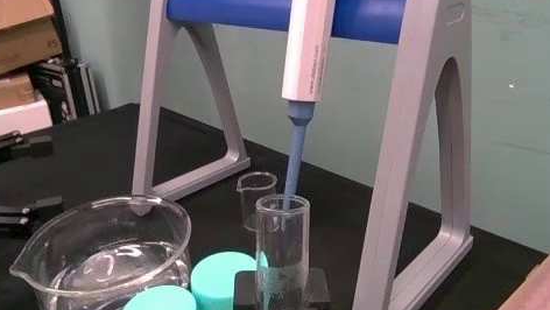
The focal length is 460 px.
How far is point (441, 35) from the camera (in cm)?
27.7
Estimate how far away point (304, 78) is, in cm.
31.2
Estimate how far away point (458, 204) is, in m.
0.386
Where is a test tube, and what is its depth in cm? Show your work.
Location: (283, 217)
Edge pixels: (256, 285), (305, 285)
Size in the image = 305 - 256 = 49 px
True size ≈ 1.6 cm
Depth = focal length · true size / size in the image = 460 · 1.6 / 49 = 15.0 cm
